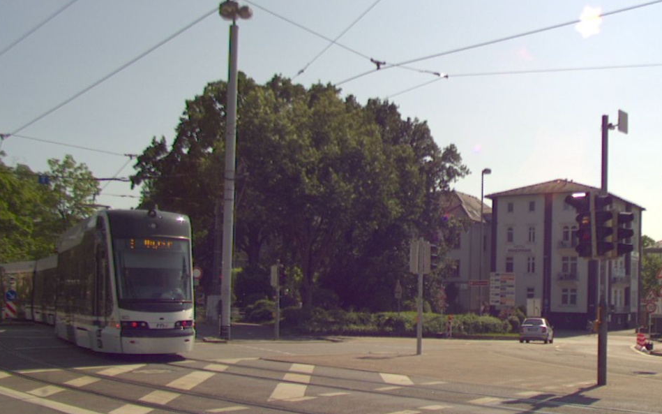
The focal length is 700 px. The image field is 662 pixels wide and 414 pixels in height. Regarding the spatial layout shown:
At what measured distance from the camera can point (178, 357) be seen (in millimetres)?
15797

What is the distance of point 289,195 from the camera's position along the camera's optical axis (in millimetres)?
37725

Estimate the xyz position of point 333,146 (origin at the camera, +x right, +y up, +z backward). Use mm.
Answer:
(235, 3320, -40229)

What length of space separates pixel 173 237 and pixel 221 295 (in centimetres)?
1079

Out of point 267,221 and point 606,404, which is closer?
point 606,404

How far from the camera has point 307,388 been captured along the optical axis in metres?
12.0

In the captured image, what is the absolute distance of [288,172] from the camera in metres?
35.5

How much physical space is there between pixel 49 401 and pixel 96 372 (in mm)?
4666

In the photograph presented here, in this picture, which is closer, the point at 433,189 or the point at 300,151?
the point at 300,151

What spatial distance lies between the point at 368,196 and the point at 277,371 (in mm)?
21378

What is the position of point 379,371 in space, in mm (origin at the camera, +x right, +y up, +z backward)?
(1057, -3506, -15021)

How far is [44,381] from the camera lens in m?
13.6

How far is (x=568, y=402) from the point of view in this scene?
32.6ft

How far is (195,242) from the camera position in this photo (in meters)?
17.4

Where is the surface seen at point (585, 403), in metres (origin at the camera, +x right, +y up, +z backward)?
(3.77, -2.81, -9.76)

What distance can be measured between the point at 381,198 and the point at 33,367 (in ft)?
70.7

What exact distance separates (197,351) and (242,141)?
23.6 meters

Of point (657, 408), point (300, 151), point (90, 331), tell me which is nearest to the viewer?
point (657, 408)

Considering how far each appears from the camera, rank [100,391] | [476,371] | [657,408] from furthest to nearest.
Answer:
[476,371]
[100,391]
[657,408]

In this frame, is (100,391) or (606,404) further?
(100,391)

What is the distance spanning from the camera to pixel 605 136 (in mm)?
12376

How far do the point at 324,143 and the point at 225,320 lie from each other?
15563 millimetres

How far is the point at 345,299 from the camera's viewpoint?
59.3 m
